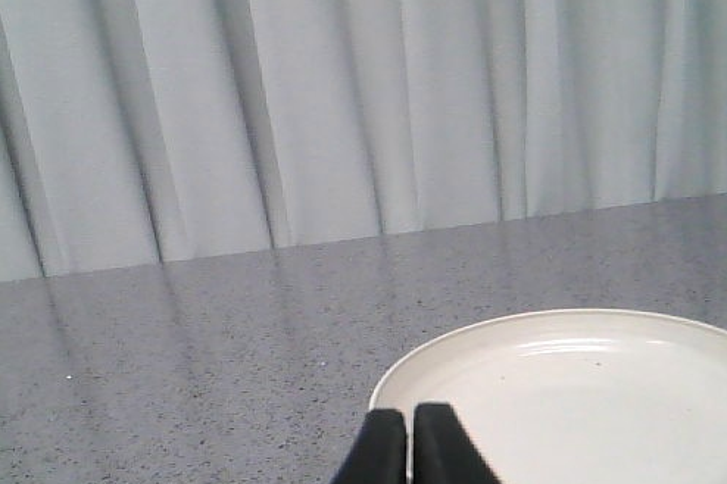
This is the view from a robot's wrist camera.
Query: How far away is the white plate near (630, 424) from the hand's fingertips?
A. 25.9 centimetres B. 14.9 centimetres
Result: A. 25.9 centimetres
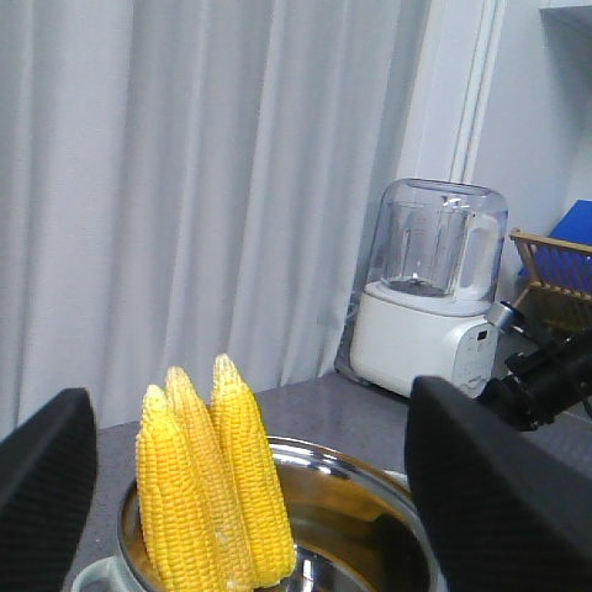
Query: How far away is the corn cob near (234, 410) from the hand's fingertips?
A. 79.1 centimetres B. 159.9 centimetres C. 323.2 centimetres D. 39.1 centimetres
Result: D. 39.1 centimetres
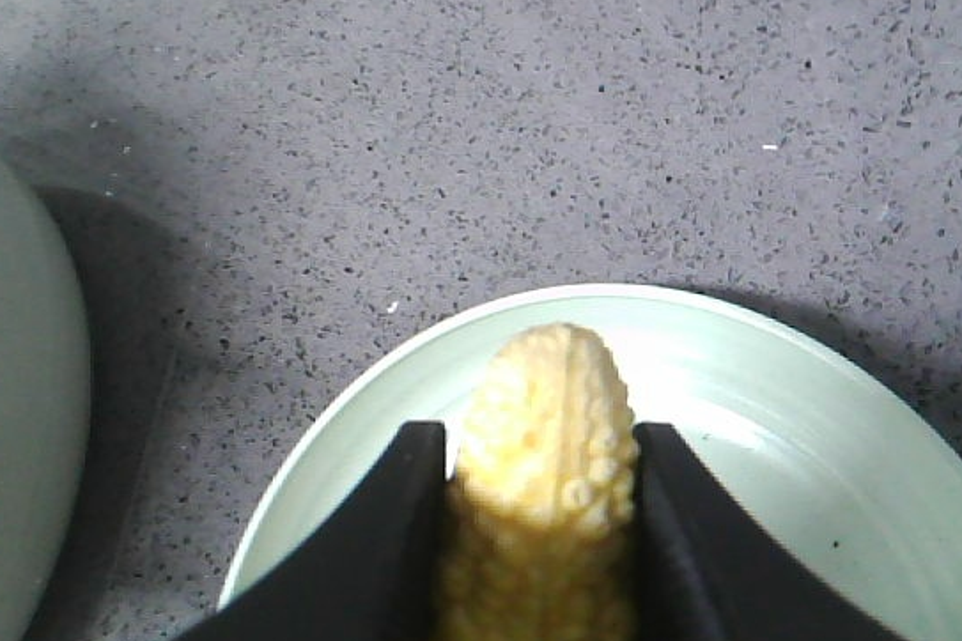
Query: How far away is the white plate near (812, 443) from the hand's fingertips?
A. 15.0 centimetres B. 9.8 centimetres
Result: B. 9.8 centimetres
